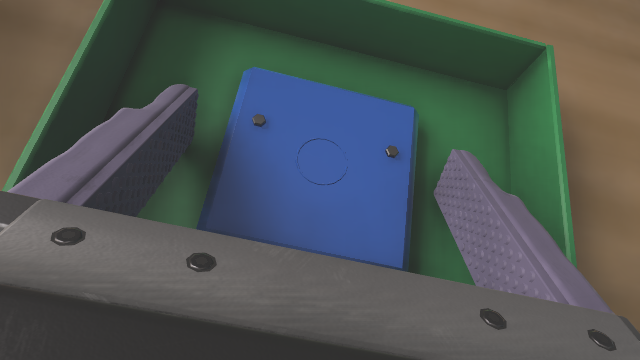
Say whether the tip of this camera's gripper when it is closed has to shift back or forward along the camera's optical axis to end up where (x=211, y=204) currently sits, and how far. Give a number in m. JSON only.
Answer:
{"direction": "back", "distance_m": 0.021}

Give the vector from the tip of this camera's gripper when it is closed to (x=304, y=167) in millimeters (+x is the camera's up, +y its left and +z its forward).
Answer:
(-10, 8, -8)

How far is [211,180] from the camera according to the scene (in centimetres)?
17.2

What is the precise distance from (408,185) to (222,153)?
0.08 m

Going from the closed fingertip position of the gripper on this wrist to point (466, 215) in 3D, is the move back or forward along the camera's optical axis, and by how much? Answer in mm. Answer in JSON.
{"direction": "back", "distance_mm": 28}

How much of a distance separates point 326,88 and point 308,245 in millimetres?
76

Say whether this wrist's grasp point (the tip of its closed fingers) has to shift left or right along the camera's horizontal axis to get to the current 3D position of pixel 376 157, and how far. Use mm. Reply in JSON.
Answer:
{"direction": "right", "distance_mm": 24}

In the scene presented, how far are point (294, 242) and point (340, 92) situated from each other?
2.97 inches

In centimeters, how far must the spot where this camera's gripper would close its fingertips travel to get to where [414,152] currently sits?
4.3

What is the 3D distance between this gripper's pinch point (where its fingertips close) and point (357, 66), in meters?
0.06

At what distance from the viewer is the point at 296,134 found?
0.601 ft

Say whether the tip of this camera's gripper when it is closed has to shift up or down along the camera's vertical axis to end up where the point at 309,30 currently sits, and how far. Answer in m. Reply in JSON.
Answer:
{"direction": "up", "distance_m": 0.061}

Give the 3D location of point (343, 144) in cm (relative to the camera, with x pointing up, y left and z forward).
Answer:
(1.6, -1.0, 18.5)

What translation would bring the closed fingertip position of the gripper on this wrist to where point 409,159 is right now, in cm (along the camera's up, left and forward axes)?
(-0.7, -3.9, 0.3)

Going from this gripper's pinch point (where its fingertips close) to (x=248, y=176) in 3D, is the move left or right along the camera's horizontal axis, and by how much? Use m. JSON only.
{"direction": "left", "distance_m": 0.030}

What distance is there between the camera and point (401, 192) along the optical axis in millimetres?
181

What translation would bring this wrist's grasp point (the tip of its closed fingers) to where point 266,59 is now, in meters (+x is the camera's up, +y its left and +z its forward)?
(0.045, 0.028, 0.029)

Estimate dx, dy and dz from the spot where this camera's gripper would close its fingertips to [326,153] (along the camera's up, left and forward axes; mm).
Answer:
(-4, -2, -3)

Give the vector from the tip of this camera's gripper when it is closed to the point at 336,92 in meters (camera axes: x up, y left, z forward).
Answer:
(0.025, -0.006, 0.011)

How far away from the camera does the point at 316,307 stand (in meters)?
0.07
